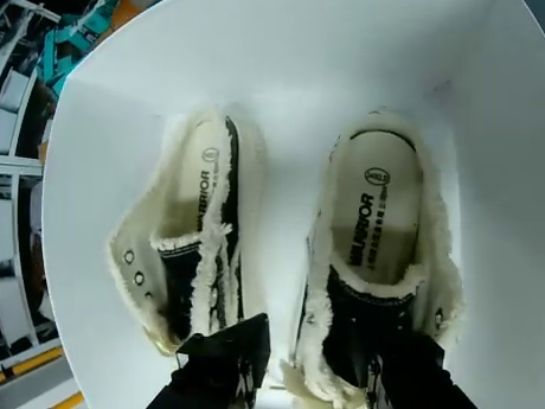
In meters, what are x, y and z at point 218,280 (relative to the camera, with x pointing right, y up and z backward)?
(-0.030, -0.040, -0.129)

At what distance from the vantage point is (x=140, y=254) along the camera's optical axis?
163 mm

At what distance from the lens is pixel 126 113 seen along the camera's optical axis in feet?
0.650

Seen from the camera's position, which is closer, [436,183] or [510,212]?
[510,212]

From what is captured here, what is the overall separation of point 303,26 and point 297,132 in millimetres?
93

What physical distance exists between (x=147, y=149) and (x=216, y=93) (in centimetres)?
8.9

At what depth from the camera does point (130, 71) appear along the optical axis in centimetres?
15.8

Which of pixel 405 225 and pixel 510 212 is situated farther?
pixel 405 225

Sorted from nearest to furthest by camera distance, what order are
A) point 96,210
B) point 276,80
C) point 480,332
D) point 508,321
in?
point 508,321, point 480,332, point 96,210, point 276,80

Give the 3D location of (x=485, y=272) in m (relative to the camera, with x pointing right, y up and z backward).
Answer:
(0.141, -0.042, -0.118)

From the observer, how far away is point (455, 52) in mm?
121

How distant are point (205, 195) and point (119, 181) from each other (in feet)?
0.276

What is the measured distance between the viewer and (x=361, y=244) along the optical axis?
0.538ft

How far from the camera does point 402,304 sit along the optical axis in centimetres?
10.6

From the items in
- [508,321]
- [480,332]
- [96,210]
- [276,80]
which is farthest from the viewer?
[276,80]

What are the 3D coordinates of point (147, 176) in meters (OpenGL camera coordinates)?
(-0.128, 0.031, -0.233)

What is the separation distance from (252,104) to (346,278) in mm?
175

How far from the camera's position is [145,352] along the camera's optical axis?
0.611 feet

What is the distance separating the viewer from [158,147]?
0.808 feet

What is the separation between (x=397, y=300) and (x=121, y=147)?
24.3 cm

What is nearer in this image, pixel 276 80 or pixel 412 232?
pixel 412 232

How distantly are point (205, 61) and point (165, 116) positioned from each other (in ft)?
0.353

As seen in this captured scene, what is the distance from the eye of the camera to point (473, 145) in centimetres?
13.7
